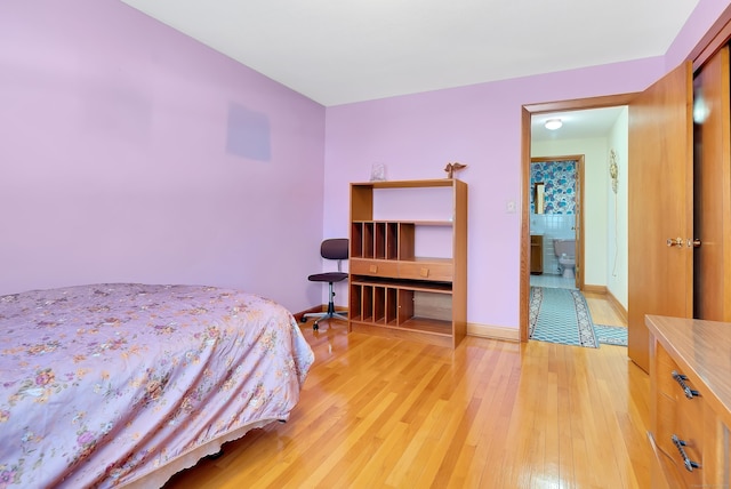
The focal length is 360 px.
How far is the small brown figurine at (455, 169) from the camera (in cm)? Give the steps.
Edge pixels: (447, 178), (464, 163)
True size ≈ 20.7 cm
Apparent size = √((464 - 447)² + (178 - 163)²) = 23 px
Depth = focal length · true size / apparent size = 360 · 20.7 / 23 = 324.0 cm
